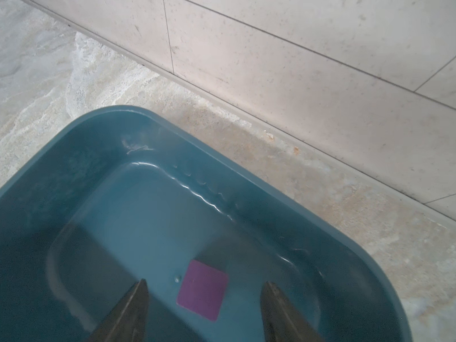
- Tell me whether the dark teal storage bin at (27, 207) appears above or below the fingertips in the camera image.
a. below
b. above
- b
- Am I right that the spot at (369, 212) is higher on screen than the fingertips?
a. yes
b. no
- a
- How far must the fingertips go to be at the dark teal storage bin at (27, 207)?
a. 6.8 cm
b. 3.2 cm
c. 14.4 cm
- c
